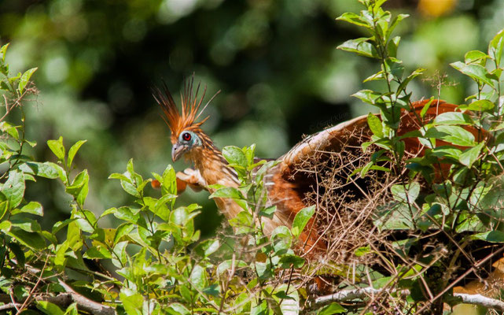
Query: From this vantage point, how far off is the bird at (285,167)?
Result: around 1.136 meters
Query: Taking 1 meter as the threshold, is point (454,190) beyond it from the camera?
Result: no
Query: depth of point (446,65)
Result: around 1.601 meters
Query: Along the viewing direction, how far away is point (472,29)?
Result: around 1.588 meters
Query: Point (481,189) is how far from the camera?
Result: around 0.790 meters
